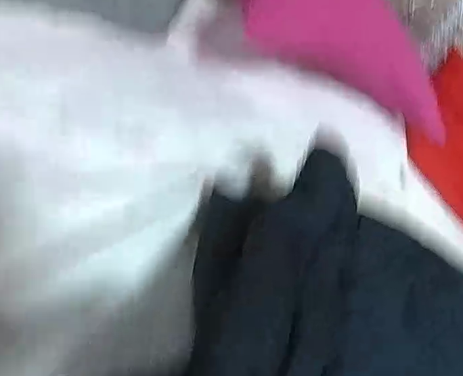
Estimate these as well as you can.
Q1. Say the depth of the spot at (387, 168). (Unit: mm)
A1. About 642mm

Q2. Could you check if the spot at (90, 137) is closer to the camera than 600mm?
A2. Yes

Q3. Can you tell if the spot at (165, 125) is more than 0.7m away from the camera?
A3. No

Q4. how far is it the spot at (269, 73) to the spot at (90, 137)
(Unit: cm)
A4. About 33.5cm

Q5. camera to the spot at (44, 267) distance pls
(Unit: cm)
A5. About 22.1cm

